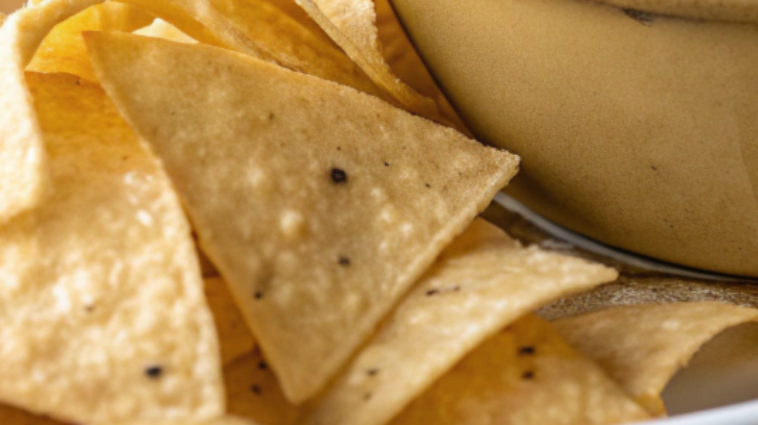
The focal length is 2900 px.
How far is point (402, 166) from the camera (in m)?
0.379
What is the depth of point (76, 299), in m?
0.357
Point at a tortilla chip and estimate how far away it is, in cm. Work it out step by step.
Pixel: (300, 192)
Edge pixels: (89, 38), (419, 277)
Apparent size = sqrt((419 - 89)**2 + (277 - 38)**2) = 407 px
Real size ~ 5.2 cm
Distance = focal length * real size / apparent size = 2900 * 5.2 / 407 = 37.1 cm
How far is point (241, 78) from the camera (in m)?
0.377
